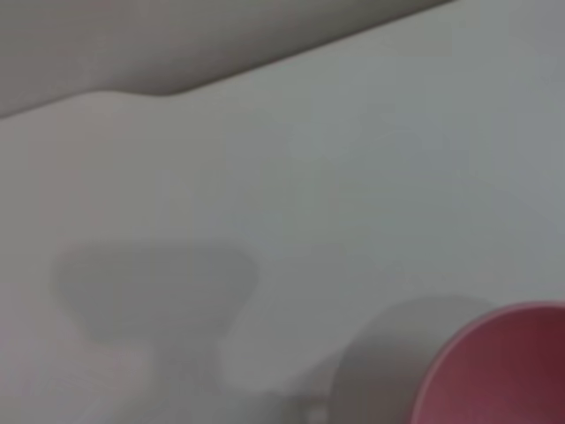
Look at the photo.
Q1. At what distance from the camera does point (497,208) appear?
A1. 0.335 m.

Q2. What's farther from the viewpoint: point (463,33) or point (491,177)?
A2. Point (463,33).

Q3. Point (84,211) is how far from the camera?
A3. 0.299 m.

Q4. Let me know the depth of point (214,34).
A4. 0.361 m.

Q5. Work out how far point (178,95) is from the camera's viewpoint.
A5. 0.352 m.

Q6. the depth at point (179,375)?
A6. 0.263 m.

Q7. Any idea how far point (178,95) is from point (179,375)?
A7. 0.180 m.

